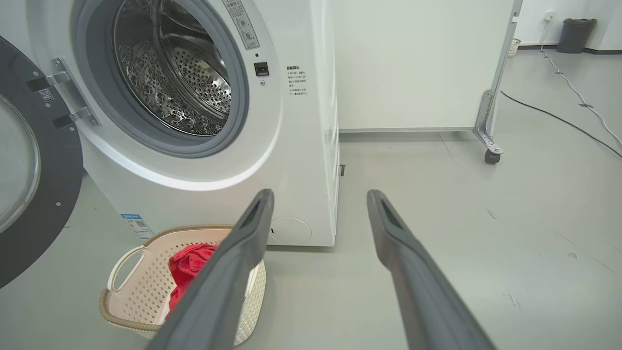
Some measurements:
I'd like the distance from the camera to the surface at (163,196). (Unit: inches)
22.4 in

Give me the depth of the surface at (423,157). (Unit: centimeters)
97.4 cm

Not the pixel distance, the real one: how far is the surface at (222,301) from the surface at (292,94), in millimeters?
376 mm

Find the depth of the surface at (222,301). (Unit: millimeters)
64 mm

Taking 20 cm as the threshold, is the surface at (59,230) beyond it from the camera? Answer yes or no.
yes

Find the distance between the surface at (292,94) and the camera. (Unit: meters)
0.390 m

